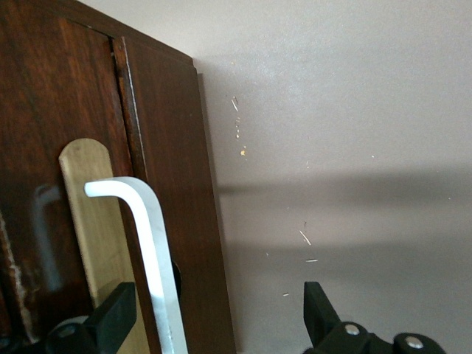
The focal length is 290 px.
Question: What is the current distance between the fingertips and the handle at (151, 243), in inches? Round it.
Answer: 2 in

